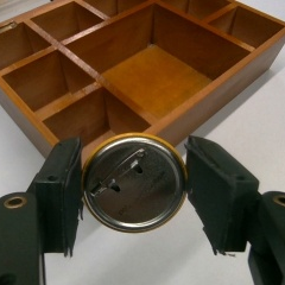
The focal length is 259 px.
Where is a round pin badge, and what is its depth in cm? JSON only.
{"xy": [133, 182], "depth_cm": 9.5}
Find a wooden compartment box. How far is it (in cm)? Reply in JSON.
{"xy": [136, 76], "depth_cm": 28.2}
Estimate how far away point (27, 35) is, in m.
0.268
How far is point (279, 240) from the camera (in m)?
0.054
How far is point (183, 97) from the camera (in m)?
0.262
